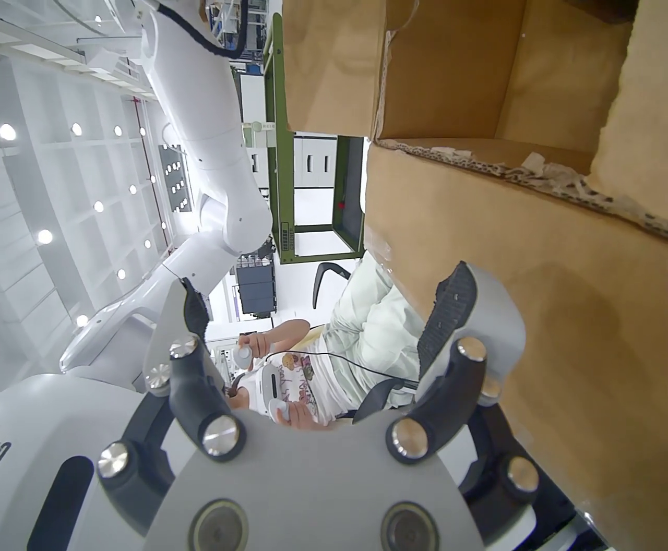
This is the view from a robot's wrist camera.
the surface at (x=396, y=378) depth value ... 63.3 cm
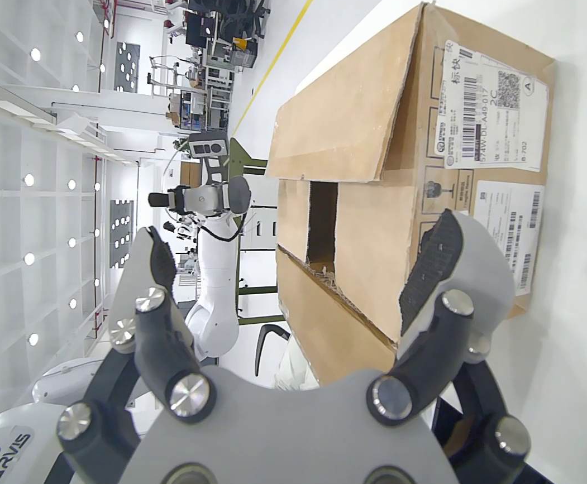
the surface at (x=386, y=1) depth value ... 38.1 cm
